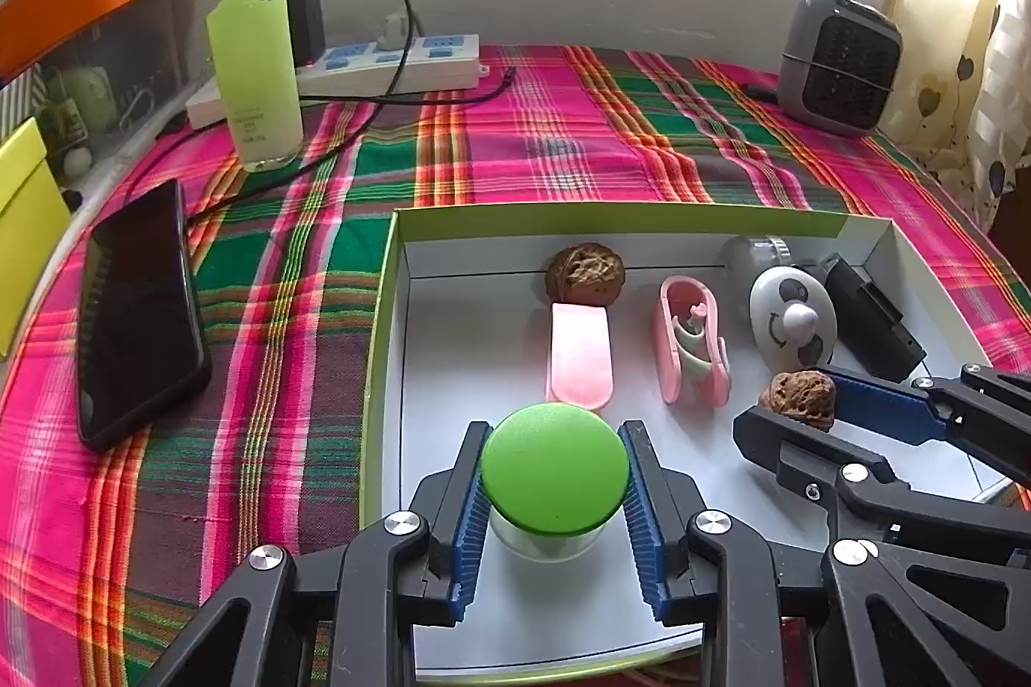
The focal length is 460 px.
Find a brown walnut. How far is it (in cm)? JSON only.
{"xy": [799, 396], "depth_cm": 12.8}
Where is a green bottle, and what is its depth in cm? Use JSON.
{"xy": [252, 48], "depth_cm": 17.6}
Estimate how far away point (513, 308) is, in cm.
17.3
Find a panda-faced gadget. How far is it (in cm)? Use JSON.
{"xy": [790, 322], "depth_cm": 15.2}
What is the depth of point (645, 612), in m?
0.107
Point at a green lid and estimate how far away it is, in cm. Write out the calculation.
Position in the image: (553, 470)
Edges: (480, 469), (629, 469)
Size in the image = 629 - 480 = 149 px
Actual size: about 3.3 cm
Depth = focal length * actual size / size in the image = 460 * 3.3 / 149 = 10.2 cm
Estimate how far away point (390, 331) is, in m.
0.137
